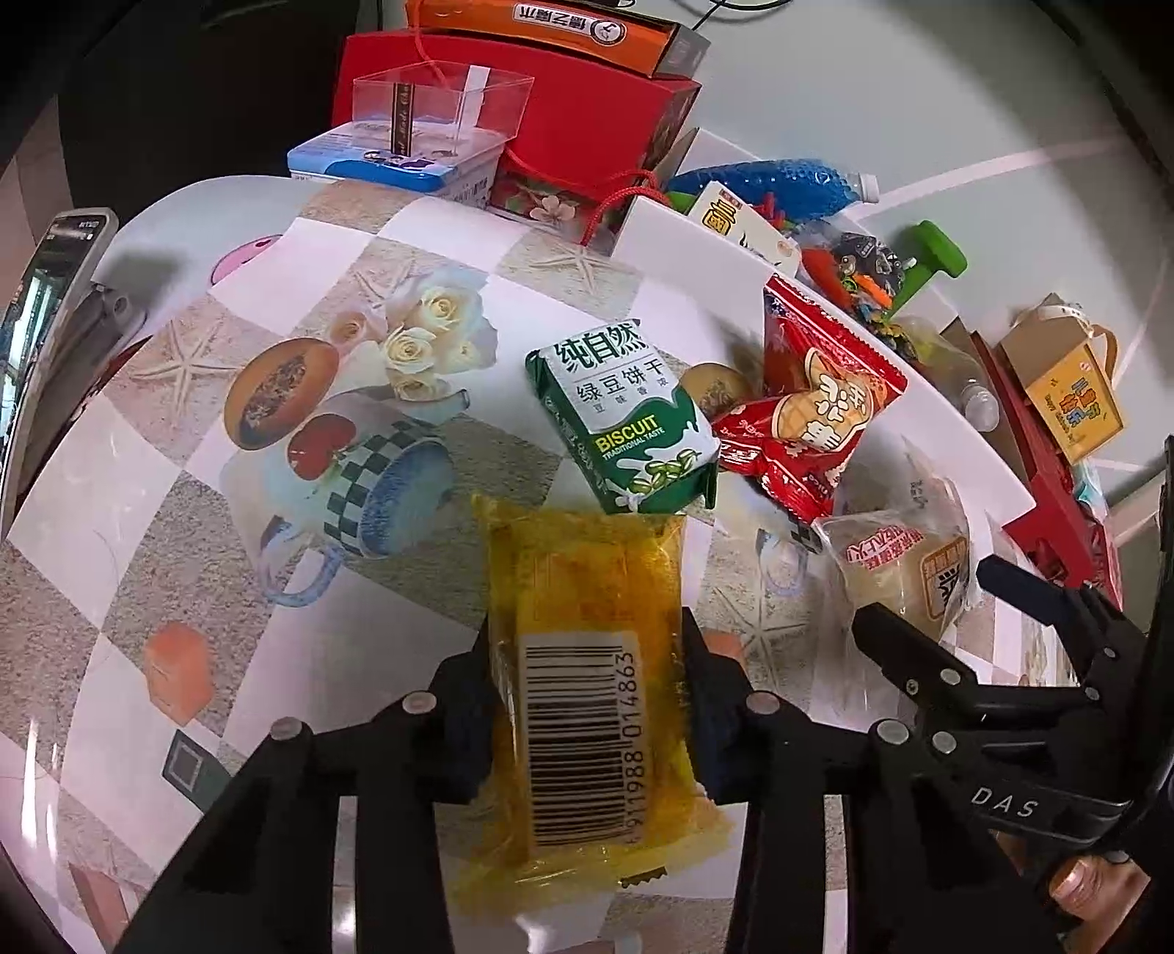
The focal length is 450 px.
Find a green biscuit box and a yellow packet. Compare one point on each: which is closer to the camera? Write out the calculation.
Green biscuit box: at (633, 432), depth ≈ 14.1 cm
Yellow packet: at (601, 803), depth ≈ 8.6 cm
Depths: 8.6 < 14.1
Closer to the camera: yellow packet
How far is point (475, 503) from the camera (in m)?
0.14
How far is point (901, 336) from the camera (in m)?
0.37
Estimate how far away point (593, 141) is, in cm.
26.0
